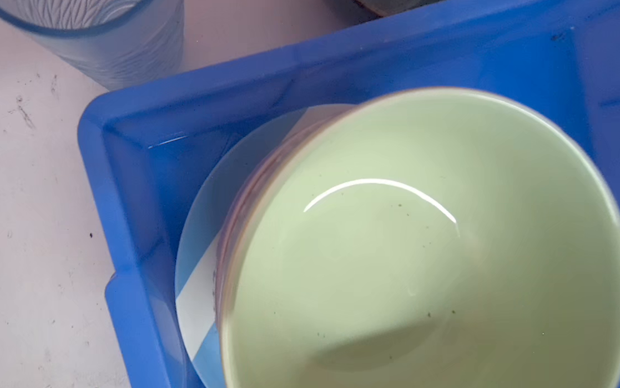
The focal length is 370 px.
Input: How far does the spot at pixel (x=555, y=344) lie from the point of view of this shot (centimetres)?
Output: Its depth is about 17.9 cm.
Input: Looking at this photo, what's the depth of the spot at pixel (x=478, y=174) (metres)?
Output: Roughly 0.180 m.
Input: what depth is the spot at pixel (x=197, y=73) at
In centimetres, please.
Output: Its depth is about 17.1 cm.
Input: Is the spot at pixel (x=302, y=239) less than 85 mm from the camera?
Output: no
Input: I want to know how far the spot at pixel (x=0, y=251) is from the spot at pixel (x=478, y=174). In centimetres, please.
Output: I'd say 29.2 cm.
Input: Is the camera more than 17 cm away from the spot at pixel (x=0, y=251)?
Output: yes
